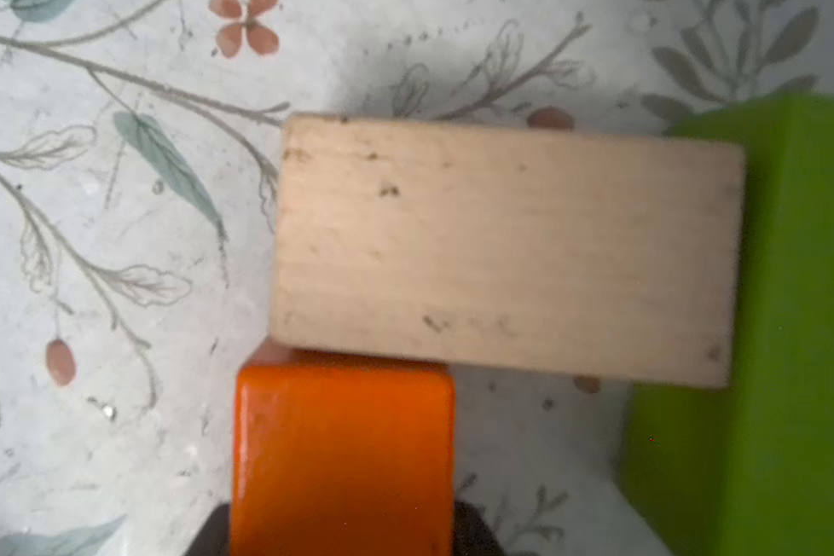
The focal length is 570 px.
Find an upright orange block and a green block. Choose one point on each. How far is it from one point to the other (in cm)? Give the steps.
Upright orange block: at (342, 510), depth ≈ 7.6 cm
Green block: at (824, 356), depth ≈ 7.1 cm
Difference across the image ≈ 6.3 cm
Depth difference = 7.6 − 7.1 = 0.5 cm
Total distance = √(difference across the image² + depth difference²) = √(6.3² + 0.5²) = 6.3 cm
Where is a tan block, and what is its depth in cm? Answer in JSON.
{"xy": [504, 246], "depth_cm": 7.4}
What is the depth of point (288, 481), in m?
0.076
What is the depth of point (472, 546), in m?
0.078
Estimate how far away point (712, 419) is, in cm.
7.6
